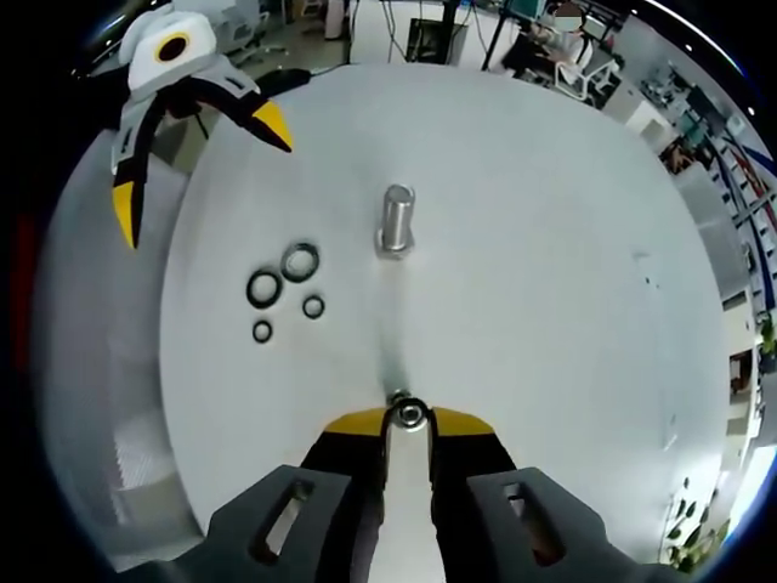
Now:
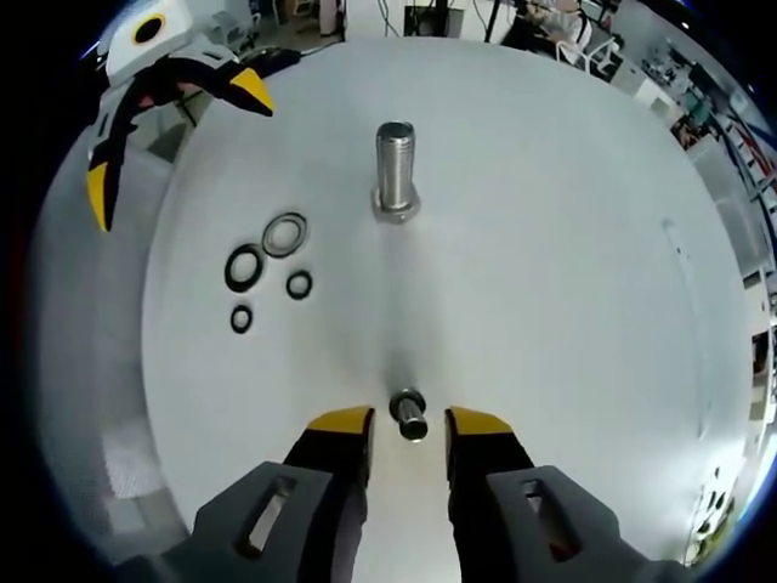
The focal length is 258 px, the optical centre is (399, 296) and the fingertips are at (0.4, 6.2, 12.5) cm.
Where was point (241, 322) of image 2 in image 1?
[262, 334]
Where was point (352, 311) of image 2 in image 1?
[357, 330]
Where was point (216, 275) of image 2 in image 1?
[238, 292]
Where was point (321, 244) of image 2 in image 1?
[332, 273]
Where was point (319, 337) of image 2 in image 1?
[330, 350]
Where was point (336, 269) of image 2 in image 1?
[345, 295]
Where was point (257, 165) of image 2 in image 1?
[273, 192]
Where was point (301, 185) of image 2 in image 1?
[314, 216]
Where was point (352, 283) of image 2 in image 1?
[358, 308]
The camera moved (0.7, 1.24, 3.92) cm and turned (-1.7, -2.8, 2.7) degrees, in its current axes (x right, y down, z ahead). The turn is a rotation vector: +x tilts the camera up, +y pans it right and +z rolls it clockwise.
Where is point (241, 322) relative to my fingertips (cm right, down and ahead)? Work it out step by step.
Match in image 1: (262, 334)
Lens distortion: too large to triangulate
Estimated depth ≈ 14.5 cm
Right of the camera ≈ -10.3 cm
Down from the camera ≈ 1.7 cm
Offset = (right, down, depth) - fingertips = (-10.3, 1.7, 14.5) - (0.4, 6.2, 12.5) = (-10.7, -4.5, 2.0) cm
Between the fingers? no
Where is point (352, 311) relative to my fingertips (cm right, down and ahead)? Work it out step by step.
Match in image 1: (357, 330)
Lens distortion: small
Without the rotation = (357, 330) rotated by (1.7, 2.8, -2.7) degrees = (371, 324)
Parallax in x = 371 - 352 = 19 px
Pixels from centre = 371 - 399 = -28 px
Depth = (focal length · move right - pixels from centre · move ahead) / parallax = (258 · 0.7 - (-28) · 3.92) / 19 = (180.6 - (-109.76)) / 19 = 290.36 / 19 = 15.3 cm
Right of the camera = (x - centre x) · depth / focal length = (352 - 399) · 15.3 / 258 = -2.8 cm
Down from the camera = (y - centre y) · depth / focal length = (311 - 296) · 15.3 / 258 = 0.9 cm
Offset = (right, down, depth) - fingertips = (-2.8, 0.9, 15.3) - (0.4, 6.2, 12.5) = (-3.2, -5.3, 2.8) cm
Between the fingers? no
